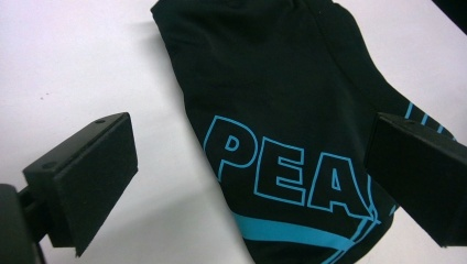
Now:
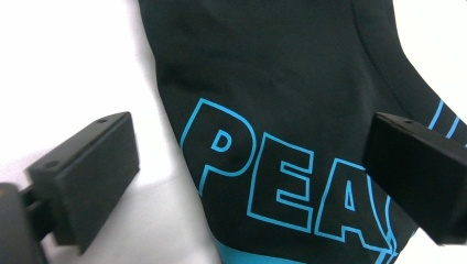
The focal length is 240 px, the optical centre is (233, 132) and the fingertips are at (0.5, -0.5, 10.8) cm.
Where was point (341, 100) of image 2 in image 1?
[324, 110]
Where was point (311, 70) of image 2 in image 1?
[297, 90]
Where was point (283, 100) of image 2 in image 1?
[277, 113]
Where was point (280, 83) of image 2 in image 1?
[273, 101]
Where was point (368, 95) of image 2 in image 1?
[346, 104]
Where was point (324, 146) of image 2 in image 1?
[312, 144]
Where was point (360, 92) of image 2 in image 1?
[339, 103]
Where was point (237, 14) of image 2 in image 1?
[236, 57]
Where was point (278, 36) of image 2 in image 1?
[268, 69]
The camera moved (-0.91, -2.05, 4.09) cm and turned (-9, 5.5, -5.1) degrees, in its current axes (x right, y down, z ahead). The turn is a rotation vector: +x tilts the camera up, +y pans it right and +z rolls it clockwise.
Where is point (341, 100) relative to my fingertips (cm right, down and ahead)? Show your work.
Same point in image 1: (324, 110)
Lens distortion: small
With the camera's turn undone = (324, 110) rotated by (9, -5.5, 5.1) degrees = (304, 80)
Disparity in x = 304 − 341 = -37 px
Pixels from centre = 304 − 233 = 71 px
Depth = (focal length × move right − pixels from centre × move ahead) / disparity = (240 × (-0.91) − 71 × 4.09) / (-37) = (-218.4 − 290.39) / (-37) = -508.79 / (-37) = 13.8 cm
Right of the camera = (x − centre x) × depth / focal length = (341 − 233) × 13.8 / 240 = 6.2 cm
Down from the camera = (y − centre y) × depth / focal length = (100 − 132) × 13.8 / 240 = -1.8 cm
Offset = (right, down, depth) − fingertips = (6.2, -1.8, 13.8) − (0.5, -0.5, 10.8) = (5.7, -1.3, 3.0) cm
Would the fingertips close on that exact spot? no
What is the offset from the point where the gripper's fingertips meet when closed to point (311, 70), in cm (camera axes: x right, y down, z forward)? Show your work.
Same point in image 1: (297, 90)
Lens distortion: small
With the camera's turn undone = (297, 90) rotated by (9, -5.5, 5.1) degrees = (280, 56)
Disparity in x = 280 − 311 = -31 px
Pixels from centre = 280 − 233 = 47 px
Depth = (focal length × move right − pixels from centre × move ahead) / disparity = (240 × (-0.91) − 47 × 4.09) / (-31) = (-218.4 − 192.23) / (-31) = -410.63 / (-31) = 13.2 cm
Right of the camera = (x − centre x) × depth / focal length = (311 − 233) × 13.2 / 240 = 4.3 cm
Down from the camera = (y − centre y) × depth / focal length = (70 − 132) × 13.2 / 240 = -3.4 cm
Offset = (right, down, depth) − fingertips = (4.3, -3.4, 13.2) − (0.5, -0.5, 10.8) = (3.8, -2.9, 2.4) cm
Would the fingertips close on that exact spot? no
